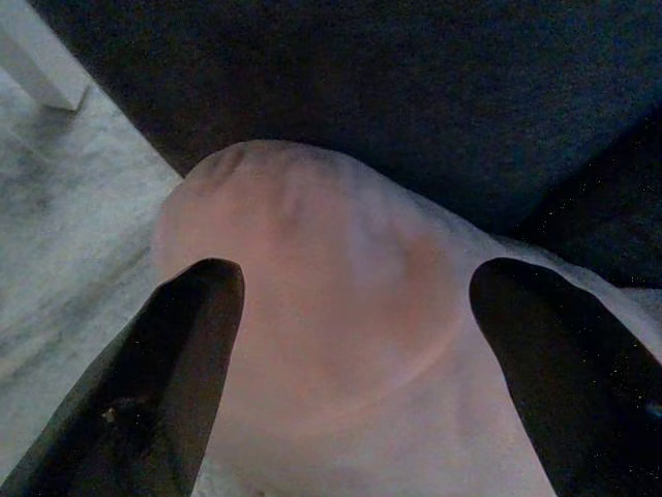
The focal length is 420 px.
<question>what depth is the point at (548, 326) at
Tell me briefly.</question>
<answer>Depth: 7.5 centimetres.</answer>
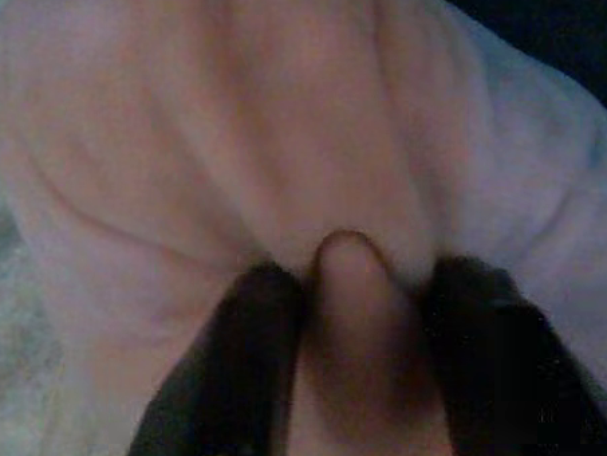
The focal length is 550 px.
<question>what depth is the point at (141, 136) at
Tell me briefly.</question>
<answer>Depth: 9.2 centimetres.</answer>
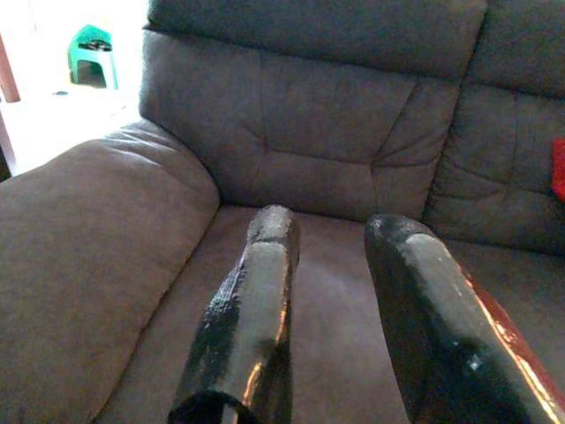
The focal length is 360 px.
<question>what depth is the point at (305, 319) at
Tell me briefly.</question>
<answer>Depth: 48.4 centimetres.</answer>
